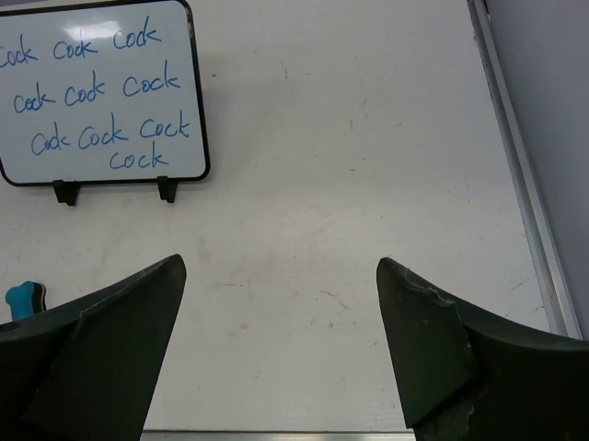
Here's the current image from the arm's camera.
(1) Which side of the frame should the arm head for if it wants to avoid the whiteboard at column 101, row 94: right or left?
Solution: right
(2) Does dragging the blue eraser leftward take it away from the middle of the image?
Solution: yes
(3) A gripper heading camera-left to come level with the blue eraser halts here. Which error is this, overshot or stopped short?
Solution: stopped short
